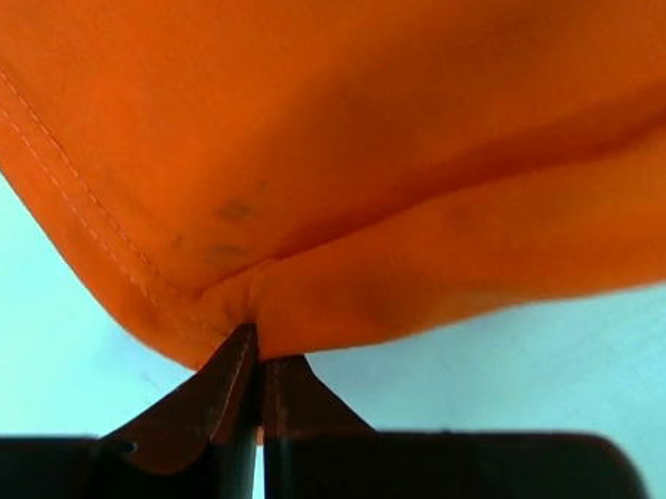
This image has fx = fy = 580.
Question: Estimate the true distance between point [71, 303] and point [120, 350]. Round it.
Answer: 2 cm

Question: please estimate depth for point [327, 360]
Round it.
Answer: 15 cm

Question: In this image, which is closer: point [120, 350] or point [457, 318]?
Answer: Point [457, 318]

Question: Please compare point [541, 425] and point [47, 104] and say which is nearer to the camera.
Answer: Point [47, 104]

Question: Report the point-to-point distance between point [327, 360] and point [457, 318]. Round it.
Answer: 4 cm

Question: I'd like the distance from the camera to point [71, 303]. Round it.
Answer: 16 cm

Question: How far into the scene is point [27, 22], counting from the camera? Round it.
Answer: 12 cm

